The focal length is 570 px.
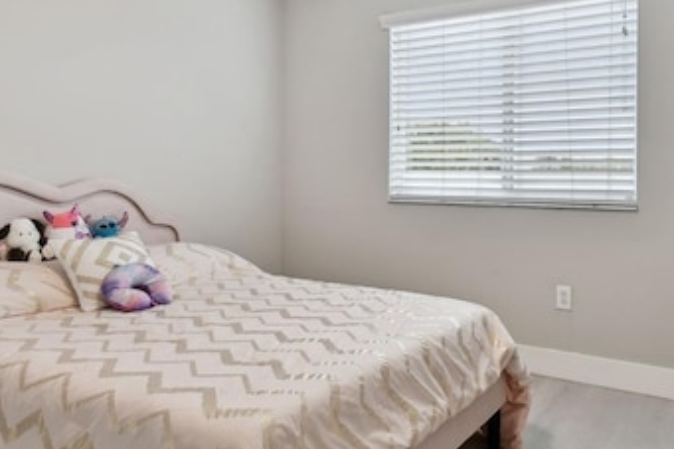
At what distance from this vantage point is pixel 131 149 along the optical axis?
332 centimetres

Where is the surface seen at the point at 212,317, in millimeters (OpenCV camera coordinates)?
(-441, 332, 2244)

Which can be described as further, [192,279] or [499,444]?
[192,279]

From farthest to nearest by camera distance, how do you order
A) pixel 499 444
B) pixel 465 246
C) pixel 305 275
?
pixel 305 275, pixel 465 246, pixel 499 444

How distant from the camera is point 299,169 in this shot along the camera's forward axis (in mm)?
4123

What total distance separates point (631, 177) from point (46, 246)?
2.73 m

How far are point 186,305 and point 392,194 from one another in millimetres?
1606

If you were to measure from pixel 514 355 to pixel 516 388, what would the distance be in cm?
15

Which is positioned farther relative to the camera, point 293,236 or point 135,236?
point 293,236

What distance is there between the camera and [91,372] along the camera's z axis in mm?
1680

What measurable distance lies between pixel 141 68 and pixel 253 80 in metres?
0.84

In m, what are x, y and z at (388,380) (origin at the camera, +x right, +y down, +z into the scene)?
(0.16, 0.45, 1.71)

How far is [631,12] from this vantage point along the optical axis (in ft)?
8.70

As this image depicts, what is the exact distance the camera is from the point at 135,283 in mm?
2455

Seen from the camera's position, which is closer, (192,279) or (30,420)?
(30,420)

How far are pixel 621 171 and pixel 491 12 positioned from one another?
1174 mm

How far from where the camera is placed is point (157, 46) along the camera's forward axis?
3.36m

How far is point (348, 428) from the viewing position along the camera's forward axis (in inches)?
60.6

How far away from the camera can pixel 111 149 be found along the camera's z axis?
3236 millimetres

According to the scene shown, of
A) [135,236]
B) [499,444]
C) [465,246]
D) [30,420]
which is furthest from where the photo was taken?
[465,246]

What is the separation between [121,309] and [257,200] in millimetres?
1765

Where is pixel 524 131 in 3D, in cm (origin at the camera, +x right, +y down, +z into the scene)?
(106, -52, 308)

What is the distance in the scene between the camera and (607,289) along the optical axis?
9.34 ft
